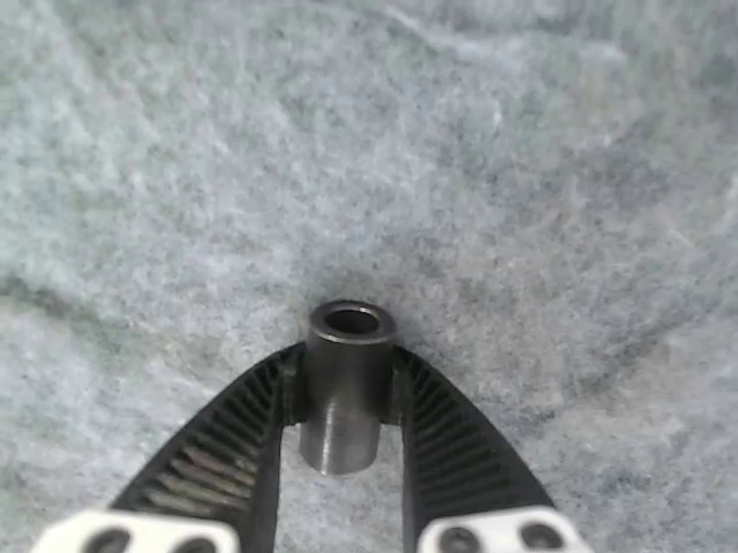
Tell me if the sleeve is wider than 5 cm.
no

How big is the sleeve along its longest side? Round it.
4 cm

